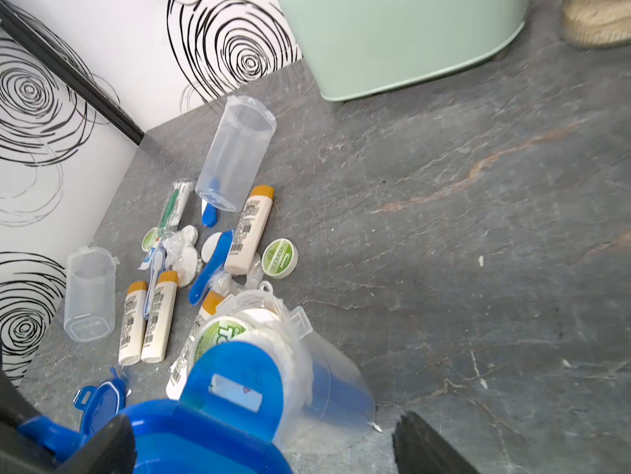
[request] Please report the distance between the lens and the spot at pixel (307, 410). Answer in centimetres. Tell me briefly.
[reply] About 16.1 cm from the camera.
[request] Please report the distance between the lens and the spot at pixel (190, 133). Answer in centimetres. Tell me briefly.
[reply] About 66.5 cm from the camera.
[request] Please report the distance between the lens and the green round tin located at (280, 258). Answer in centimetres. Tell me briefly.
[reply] About 36.4 cm from the camera.
